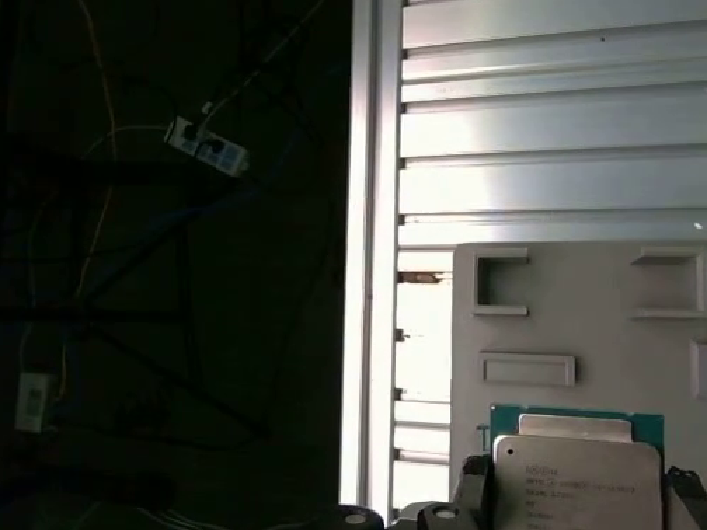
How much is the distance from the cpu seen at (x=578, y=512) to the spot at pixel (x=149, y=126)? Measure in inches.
approximately 55.3 in
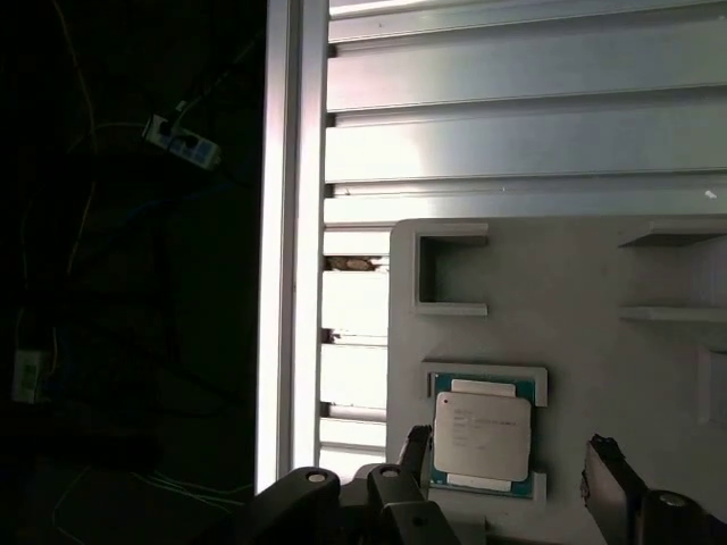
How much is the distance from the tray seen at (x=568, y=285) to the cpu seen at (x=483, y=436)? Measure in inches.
approximately 3.2 in
